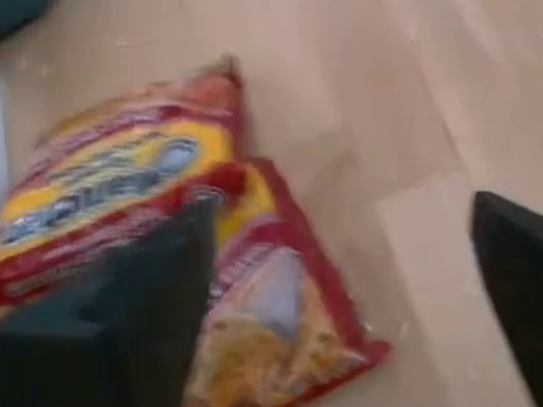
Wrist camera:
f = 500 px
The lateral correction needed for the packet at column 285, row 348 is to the left.
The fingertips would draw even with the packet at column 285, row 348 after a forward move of 3.6 cm.
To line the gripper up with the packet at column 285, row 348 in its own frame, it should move 1.3 cm to the left and 6.9 cm down.
